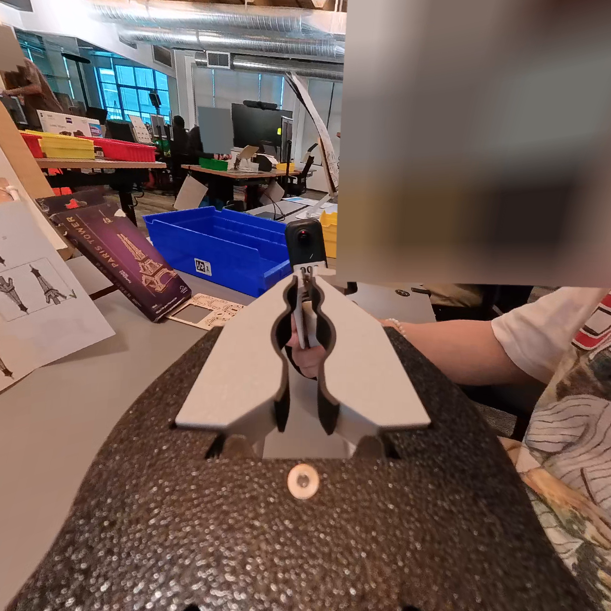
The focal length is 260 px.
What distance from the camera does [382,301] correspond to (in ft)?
1.852

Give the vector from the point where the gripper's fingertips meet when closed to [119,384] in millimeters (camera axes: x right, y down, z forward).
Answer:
(-212, 105, 140)

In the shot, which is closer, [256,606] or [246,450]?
[256,606]

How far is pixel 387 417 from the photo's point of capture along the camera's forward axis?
0.066 meters

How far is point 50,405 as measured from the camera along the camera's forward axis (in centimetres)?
26.1

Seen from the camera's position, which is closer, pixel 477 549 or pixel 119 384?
pixel 477 549

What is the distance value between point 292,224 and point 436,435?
0.274 meters

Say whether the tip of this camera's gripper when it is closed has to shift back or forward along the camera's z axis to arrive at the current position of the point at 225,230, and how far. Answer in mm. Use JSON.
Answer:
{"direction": "forward", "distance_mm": 541}

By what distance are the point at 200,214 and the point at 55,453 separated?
560 millimetres

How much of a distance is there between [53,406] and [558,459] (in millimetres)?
465

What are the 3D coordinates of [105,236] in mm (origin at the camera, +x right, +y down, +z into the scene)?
(-292, -101, 374)

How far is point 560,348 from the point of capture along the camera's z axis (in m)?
0.288

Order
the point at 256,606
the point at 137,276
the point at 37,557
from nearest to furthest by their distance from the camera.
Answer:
the point at 256,606
the point at 37,557
the point at 137,276

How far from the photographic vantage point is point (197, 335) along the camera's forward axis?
38.4cm

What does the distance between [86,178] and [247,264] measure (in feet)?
6.411

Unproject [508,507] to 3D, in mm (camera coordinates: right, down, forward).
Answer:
(40, 39, 50)

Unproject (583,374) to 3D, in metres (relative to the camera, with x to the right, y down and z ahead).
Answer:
(0.239, 0.059, 0.220)

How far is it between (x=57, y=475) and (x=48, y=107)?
3.736m

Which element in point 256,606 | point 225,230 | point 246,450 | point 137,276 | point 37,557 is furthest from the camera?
point 225,230

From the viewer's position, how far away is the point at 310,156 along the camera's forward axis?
15.033ft

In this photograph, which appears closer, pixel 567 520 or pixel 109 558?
pixel 109 558

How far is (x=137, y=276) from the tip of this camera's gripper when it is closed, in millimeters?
351

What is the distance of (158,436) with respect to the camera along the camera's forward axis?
0.061 metres

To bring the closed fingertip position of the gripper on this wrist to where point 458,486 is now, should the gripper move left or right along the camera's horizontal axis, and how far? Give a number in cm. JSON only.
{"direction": "right", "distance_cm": 3.1}

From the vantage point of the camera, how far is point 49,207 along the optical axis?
338 millimetres

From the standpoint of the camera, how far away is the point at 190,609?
37mm

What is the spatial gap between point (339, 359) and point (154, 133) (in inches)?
220.90
